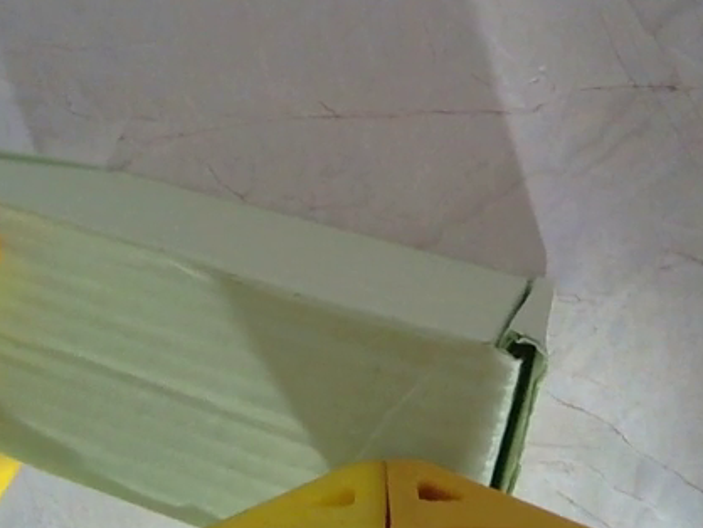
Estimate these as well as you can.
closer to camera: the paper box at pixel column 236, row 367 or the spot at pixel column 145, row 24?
The paper box at pixel column 236, row 367
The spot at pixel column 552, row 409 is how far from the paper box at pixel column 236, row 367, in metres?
Approximately 0.116 metres
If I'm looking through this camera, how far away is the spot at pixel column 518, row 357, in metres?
Approximately 0.091 metres
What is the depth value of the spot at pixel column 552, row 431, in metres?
Approximately 0.185 metres
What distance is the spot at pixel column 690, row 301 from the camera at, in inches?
Approximately 6.8 inches
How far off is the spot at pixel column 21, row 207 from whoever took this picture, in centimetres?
Approximately 10.9 centimetres
